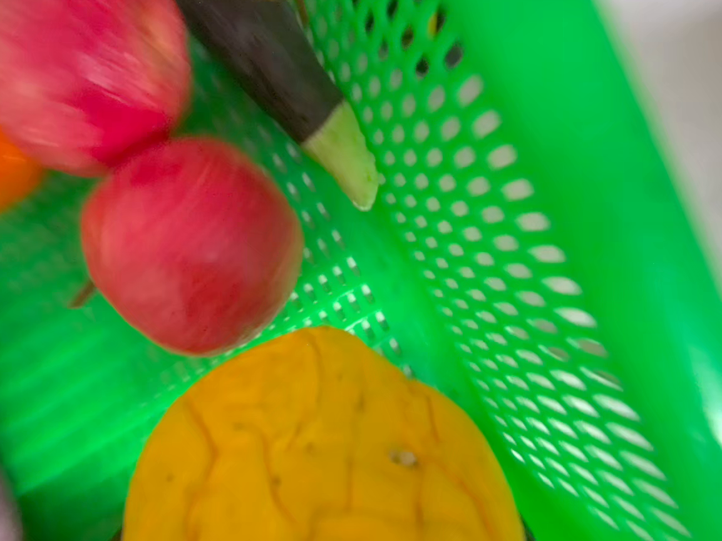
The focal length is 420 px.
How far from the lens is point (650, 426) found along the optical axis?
3.59 inches

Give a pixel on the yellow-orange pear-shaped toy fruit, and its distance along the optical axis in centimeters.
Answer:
[320, 460], 6.2 centimeters

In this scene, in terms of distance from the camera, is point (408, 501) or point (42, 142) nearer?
point (408, 501)

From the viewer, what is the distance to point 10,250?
0.483 ft

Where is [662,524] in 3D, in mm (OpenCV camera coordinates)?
(70, 56, 105)

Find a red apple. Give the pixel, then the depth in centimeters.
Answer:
(190, 246), 10.3 centimeters

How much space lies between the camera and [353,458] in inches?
2.46

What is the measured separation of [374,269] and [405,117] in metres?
0.064

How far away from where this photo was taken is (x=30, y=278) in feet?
0.488

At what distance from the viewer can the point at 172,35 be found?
0.385 ft

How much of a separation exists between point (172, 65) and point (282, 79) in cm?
3.3

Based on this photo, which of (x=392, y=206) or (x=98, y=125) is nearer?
(x=98, y=125)

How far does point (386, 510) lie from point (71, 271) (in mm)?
151

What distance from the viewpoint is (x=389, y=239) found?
0.517ft

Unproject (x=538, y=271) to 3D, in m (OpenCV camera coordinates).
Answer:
(0.040, 0.000, 0.100)

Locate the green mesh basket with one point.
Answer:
[664, 265]

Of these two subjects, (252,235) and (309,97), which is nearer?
(252,235)

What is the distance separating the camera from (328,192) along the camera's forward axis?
0.160 metres

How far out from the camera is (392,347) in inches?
6.67

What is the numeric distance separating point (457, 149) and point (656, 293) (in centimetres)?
4.8
